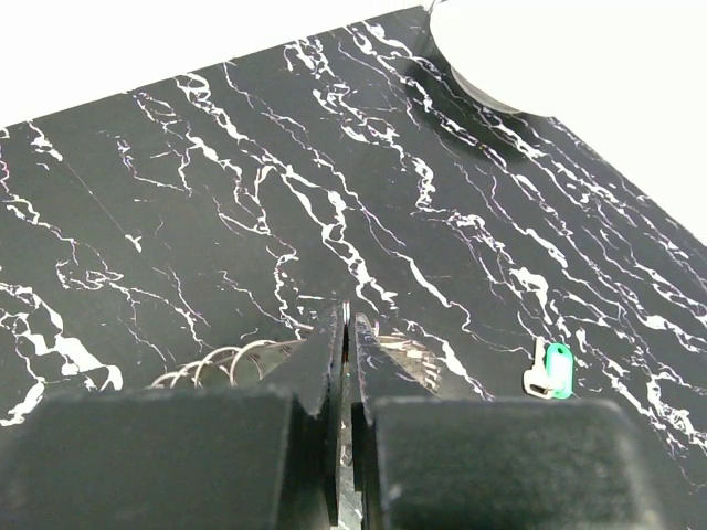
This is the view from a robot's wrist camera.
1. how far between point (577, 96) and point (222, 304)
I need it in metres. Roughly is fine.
Roughly 0.55 m
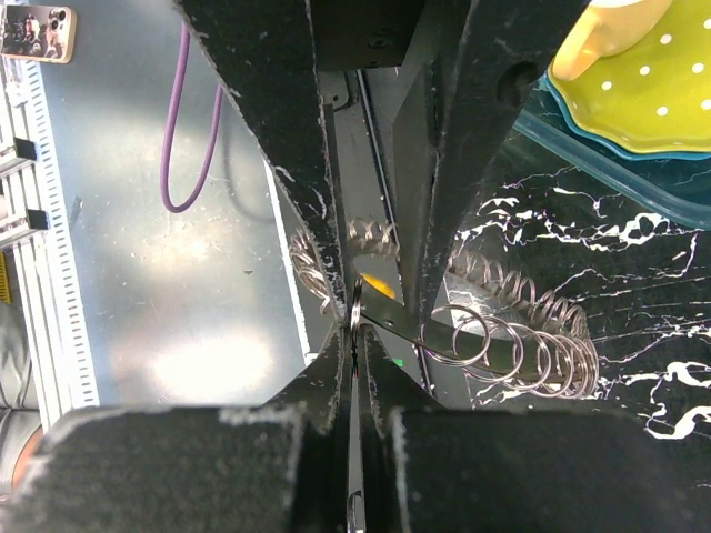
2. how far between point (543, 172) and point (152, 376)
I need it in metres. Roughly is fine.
Roughly 0.53 m
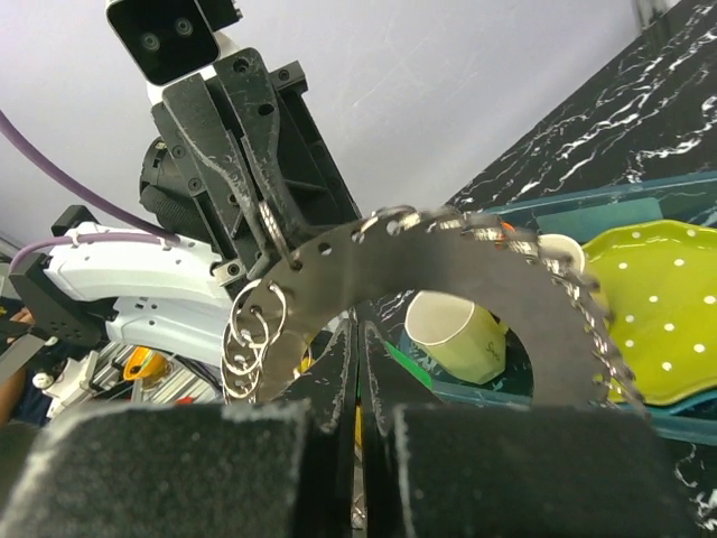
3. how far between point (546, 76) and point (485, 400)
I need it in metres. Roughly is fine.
Roughly 0.60 m
